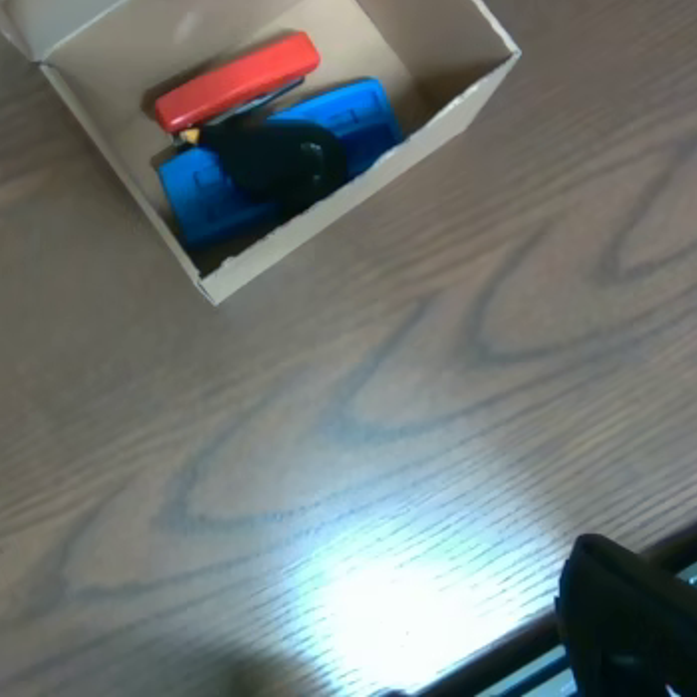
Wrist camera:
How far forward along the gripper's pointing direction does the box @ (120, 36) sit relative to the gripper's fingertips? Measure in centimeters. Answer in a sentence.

In the gripper's forward direction, the gap from the tips to the box @ (120, 36) measures 31 centimeters.

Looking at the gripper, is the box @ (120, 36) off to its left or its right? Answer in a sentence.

To bring the tool in line with the box @ (120, 36), nudge it left.

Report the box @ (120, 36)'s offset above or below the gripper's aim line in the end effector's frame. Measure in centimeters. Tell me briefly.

Move 7 centimeters up.

